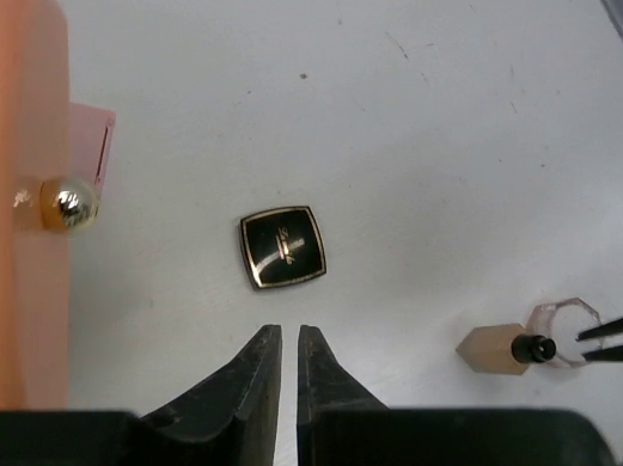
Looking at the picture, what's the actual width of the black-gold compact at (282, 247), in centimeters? 6.9 cm
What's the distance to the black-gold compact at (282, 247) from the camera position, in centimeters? 39.8 cm
